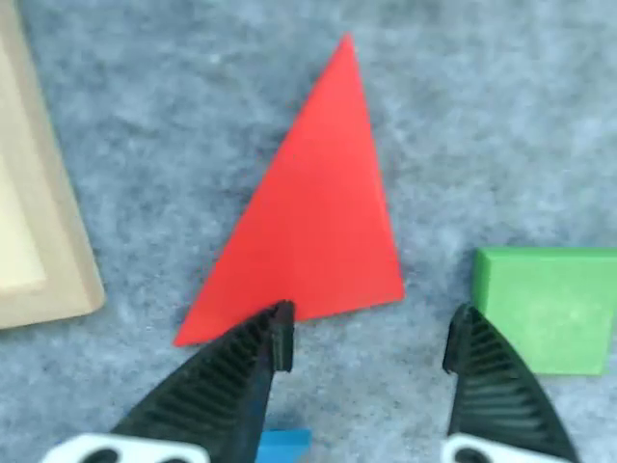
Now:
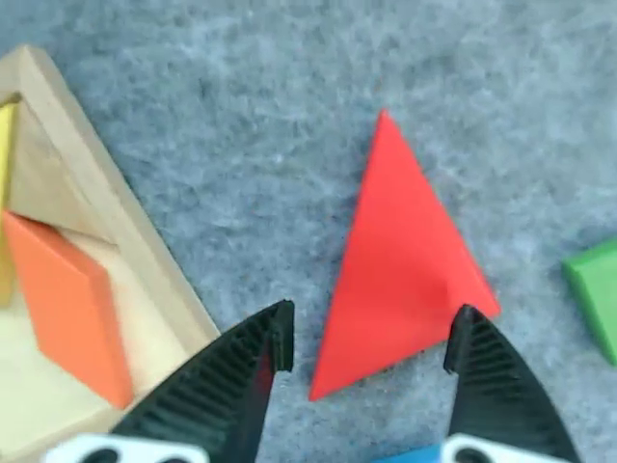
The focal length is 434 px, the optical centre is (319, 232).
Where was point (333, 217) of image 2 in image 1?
[257, 149]
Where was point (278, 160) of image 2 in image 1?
[213, 61]
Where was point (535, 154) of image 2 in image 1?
[490, 144]
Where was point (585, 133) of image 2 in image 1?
[546, 137]
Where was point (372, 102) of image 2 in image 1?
[338, 29]
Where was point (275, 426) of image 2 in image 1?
[128, 370]
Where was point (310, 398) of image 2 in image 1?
[176, 347]
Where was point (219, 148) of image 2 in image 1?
[149, 24]
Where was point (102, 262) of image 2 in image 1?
out of view
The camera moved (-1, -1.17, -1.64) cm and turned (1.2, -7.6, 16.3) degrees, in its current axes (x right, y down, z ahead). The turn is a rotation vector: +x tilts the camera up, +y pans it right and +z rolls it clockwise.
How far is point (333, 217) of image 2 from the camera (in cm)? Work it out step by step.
Same point in image 1: (257, 149)
Lens distortion: small
Without the rotation = (257, 149) rotated by (-1.2, 7.6, -16.3) degrees = (295, 172)
Parallax in y = 172 − 217 = -45 px
Pixels from centre = 172 − 232 = -60 px
Depth = (focal length × move down − pixels from centre × move ahead) / parallax = (434 × (-1.17) − (-60) × (-1.64)) / (-45) = (-507.78 − 98.4) / (-45) = -606.18 / (-45) = 13.5 cm
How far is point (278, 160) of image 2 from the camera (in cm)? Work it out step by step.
Same point in image 1: (213, 61)
Lens distortion: small
Without the rotation = (213, 61) rotated by (-1.2, 7.6, -16.3) degrees = (232, 103)
Parallax in y = 103 − 160 = -57 px
Pixels from centre = 103 − 232 = -129 px
Depth = (focal length × move down − pixels from centre × move ahead) / parallax = (434 × (-1.17) − (-129) × (-1.64)) / (-57) = (-507.78 − 211.56) / (-57) = -719.34 / (-57) = 12.6 cm
